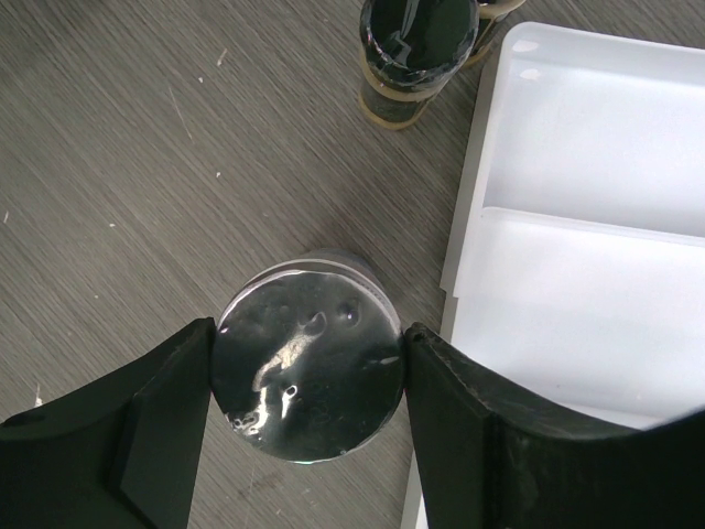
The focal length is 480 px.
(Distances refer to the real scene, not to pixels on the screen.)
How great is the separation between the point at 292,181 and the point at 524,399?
8.41 inches

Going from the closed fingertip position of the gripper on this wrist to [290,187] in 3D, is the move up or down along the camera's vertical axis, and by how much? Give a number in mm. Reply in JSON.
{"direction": "up", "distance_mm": 64}

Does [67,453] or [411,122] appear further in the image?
[411,122]

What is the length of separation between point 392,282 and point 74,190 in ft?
0.656

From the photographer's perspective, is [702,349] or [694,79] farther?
[702,349]

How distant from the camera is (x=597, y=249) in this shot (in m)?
0.274

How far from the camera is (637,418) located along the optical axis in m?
0.280

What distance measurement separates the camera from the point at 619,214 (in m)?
0.272

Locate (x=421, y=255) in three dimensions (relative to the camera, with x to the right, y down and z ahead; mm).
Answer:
(39, -5, 278)

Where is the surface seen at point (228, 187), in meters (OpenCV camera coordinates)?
(-0.073, -0.045, 0.276)

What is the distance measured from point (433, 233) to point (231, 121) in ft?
0.437

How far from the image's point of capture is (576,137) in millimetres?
270

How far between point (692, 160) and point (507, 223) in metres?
0.102

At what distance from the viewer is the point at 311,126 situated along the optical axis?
0.273 meters

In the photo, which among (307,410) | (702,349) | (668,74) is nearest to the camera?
(307,410)

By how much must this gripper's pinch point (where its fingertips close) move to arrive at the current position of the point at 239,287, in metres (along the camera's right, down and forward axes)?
(-0.053, -0.006, 0.132)

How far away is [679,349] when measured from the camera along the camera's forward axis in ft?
0.911

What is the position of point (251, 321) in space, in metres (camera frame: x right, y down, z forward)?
(-0.028, 0.016, 0.131)

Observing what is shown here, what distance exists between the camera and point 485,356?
279 mm

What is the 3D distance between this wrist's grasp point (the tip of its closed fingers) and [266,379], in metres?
0.023

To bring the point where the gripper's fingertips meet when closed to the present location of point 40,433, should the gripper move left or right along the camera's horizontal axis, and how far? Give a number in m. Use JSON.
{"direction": "left", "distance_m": 0.024}

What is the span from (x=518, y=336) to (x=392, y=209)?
10.1 centimetres

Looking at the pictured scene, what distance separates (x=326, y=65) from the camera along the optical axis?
10.66 inches

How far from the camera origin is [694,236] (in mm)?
273

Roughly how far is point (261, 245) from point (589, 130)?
193mm

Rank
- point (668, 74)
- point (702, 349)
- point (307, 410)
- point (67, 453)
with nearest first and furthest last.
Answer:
point (67, 453) < point (307, 410) < point (668, 74) < point (702, 349)

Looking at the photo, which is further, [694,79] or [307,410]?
[694,79]
